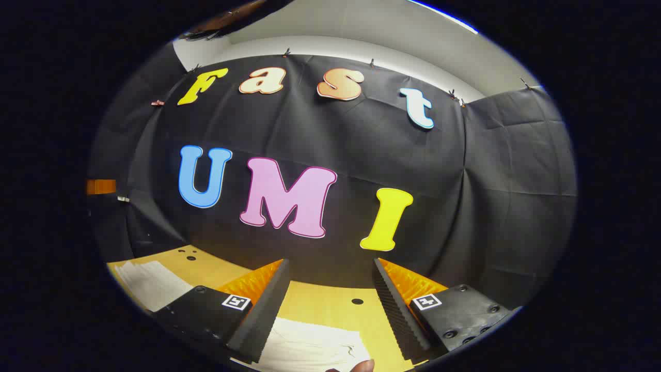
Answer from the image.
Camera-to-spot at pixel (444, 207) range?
0.632 m.

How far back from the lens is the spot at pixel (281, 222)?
0.619 m.

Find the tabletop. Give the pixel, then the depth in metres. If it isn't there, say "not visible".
(330, 305), 0.461 m

